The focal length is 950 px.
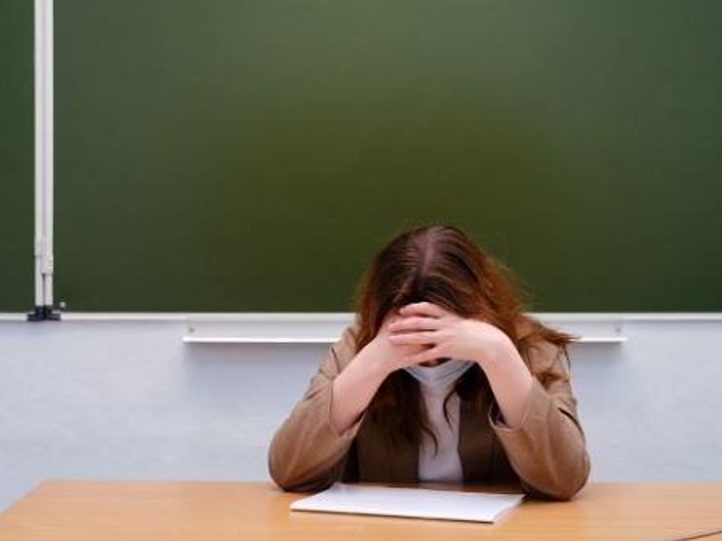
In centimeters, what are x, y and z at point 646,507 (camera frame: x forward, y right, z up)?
(154, 47, -39)

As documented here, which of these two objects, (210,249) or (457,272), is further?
(210,249)

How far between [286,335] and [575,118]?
106cm

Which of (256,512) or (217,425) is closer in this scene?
(256,512)

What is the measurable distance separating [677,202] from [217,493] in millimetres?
1727

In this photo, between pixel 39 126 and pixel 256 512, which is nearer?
pixel 256 512

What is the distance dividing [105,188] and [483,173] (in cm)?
111

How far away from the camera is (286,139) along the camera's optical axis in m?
2.81

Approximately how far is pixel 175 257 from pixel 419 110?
83 cm

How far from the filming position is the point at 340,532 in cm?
138

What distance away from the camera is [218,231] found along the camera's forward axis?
2.80 metres

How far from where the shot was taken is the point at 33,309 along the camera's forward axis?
283 centimetres

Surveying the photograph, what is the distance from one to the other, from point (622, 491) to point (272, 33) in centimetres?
173

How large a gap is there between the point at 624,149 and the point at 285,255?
1042 mm

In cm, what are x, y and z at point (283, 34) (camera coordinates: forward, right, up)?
(281, -23, 69)

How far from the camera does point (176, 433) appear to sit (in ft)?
9.29

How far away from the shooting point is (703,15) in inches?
110

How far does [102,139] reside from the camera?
9.22ft

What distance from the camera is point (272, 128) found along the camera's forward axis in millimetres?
2812

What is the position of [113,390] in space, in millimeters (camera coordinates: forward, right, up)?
(2833, -732, -354)

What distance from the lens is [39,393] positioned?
2842mm
